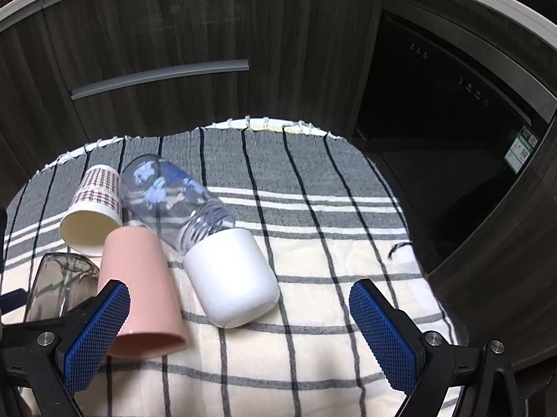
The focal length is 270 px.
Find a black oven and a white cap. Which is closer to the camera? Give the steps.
Black oven: pixel (451, 120), depth ~ 44.0 cm
White cap: pixel (234, 282), depth ~ 19.2 cm
Compare the depths: 19.2 < 44.0
Closer to the camera: white cap
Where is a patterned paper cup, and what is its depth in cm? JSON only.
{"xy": [92, 215], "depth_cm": 23.1}
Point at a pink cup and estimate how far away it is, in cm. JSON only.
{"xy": [133, 258], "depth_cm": 20.3}
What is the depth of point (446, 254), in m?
0.518
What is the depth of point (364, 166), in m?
0.350
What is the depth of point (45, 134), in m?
0.782
